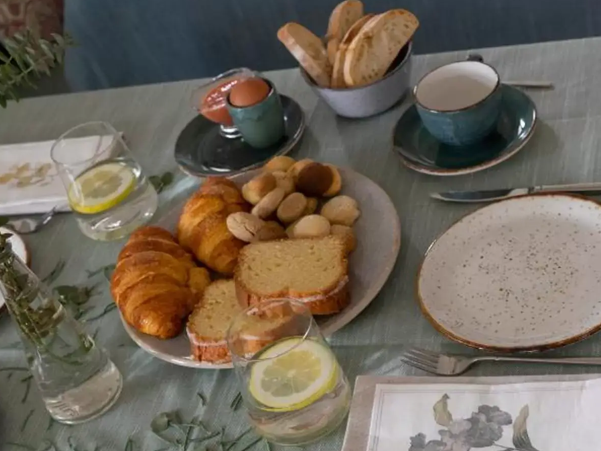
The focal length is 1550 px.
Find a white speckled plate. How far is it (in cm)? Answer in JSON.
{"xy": [358, 271], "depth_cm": 143.0}
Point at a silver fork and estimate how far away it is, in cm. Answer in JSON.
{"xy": [466, 362], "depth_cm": 132.4}
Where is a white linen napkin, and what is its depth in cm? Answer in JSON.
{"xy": [492, 443], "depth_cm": 125.5}
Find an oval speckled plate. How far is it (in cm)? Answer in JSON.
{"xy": [530, 274], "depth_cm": 137.9}
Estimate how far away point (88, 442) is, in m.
1.368
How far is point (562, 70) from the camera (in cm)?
160.8
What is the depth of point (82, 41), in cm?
224.3
